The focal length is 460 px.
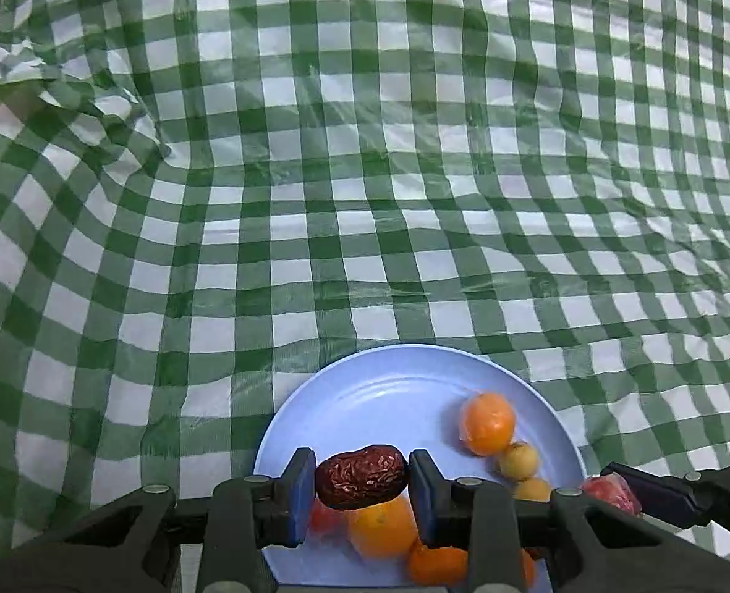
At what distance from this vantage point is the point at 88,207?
333 millimetres

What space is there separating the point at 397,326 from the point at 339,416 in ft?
0.314

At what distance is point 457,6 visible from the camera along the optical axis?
423 mm

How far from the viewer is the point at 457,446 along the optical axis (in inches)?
10.91

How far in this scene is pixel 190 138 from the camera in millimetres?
445

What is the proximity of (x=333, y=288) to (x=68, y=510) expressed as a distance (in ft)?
0.840

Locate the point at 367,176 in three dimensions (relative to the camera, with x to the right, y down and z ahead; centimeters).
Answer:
(0.2, -12.6, 47.2)

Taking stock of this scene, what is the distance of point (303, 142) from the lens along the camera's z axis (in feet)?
1.511

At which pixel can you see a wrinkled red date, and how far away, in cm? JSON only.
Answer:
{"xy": [363, 474], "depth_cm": 13.3}

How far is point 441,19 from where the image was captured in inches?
17.04

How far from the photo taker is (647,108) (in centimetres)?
49.5

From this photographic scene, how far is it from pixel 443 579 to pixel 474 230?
321 mm

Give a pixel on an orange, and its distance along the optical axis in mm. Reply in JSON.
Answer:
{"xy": [382, 528], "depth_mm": 211}

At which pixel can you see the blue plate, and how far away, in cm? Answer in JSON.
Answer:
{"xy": [378, 380], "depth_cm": 30.1}

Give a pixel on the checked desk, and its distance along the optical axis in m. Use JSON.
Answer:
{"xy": [440, 182], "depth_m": 0.476}

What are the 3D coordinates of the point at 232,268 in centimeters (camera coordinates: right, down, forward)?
(-11.2, -2.5, 37.8)

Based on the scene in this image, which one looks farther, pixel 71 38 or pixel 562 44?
pixel 562 44

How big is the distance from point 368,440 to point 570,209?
0.358 m

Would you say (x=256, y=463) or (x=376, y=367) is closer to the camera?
(x=256, y=463)

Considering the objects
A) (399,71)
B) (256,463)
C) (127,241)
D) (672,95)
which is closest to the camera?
(256,463)

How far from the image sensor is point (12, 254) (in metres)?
0.238
